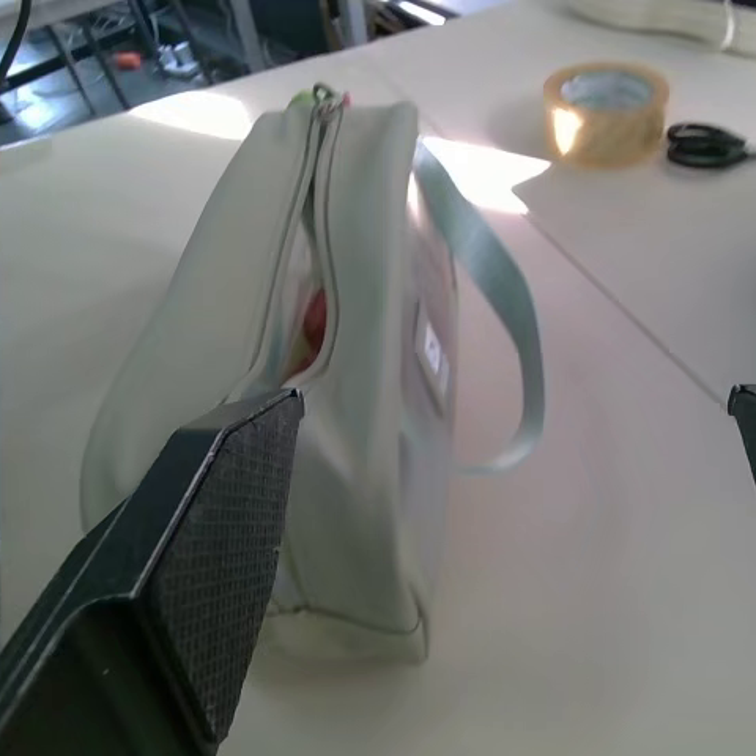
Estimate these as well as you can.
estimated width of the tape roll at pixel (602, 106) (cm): 9.4
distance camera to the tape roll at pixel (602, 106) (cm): 53.2
